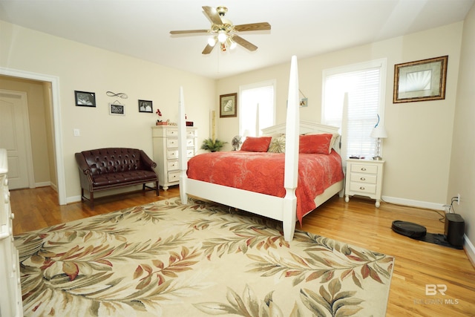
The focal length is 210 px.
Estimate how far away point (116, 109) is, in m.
4.129
